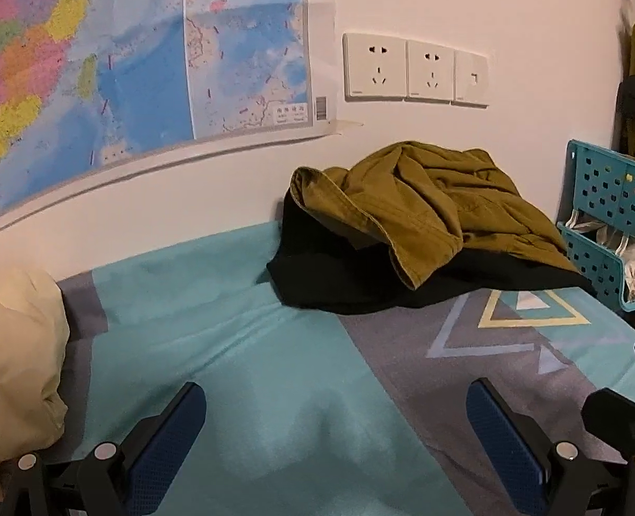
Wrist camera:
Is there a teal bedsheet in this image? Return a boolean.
True

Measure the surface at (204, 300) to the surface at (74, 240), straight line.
6.9in.

